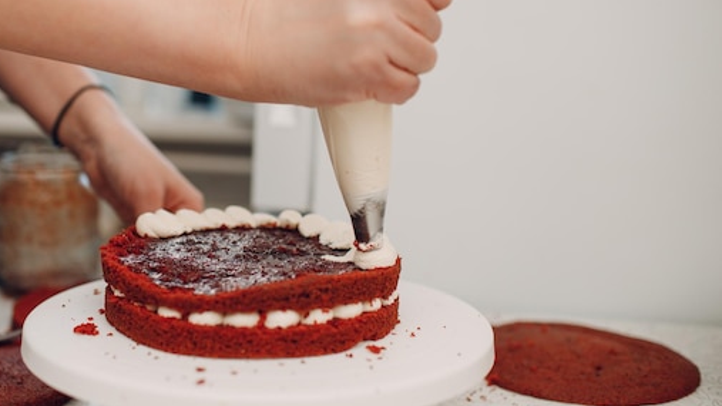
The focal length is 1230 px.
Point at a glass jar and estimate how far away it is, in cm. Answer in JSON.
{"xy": [43, 222], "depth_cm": 104.4}
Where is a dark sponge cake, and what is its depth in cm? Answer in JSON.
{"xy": [244, 291], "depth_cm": 65.6}
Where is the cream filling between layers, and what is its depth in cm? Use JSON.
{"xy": [272, 315], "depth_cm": 65.9}
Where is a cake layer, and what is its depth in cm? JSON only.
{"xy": [238, 272], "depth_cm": 69.7}
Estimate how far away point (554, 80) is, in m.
0.971
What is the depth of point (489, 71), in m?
0.988
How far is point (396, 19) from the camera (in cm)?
61.7
